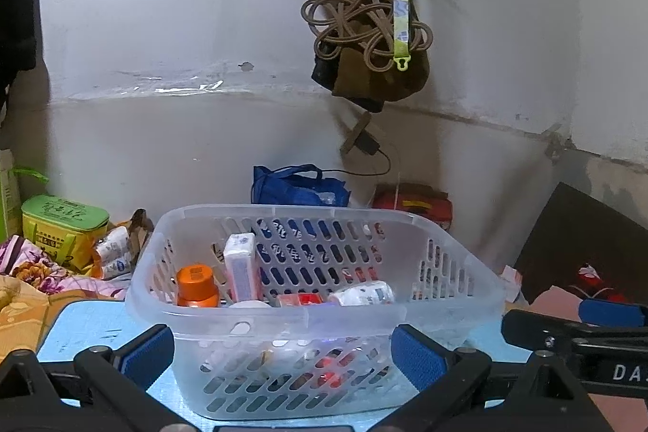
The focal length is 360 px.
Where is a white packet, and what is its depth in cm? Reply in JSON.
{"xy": [361, 293], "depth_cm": 36.3}
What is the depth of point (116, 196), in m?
0.99
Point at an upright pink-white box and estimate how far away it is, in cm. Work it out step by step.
Location: (242, 272)
Edge pixels: (226, 269), (257, 266)
Size in pixels = √((257 − 226)² + (269 − 266)²) = 31 px
Physical size ≈ 2.8 cm
Depth = focal length × physical size ÷ size in pixels = 360 × 2.8 ÷ 31 = 32.5 cm
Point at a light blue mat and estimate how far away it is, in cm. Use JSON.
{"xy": [92, 324], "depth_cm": 35.0}
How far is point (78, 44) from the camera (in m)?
0.79
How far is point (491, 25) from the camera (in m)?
0.81
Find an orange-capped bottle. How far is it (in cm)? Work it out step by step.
Location: (197, 286)
Edge pixels: (177, 285), (217, 285)
Size in pixels = 217 − 177 = 40 px
Physical size ≈ 3.4 cm
Depth = focal length × physical size ÷ size in pixels = 360 × 3.4 ÷ 40 = 30.6 cm
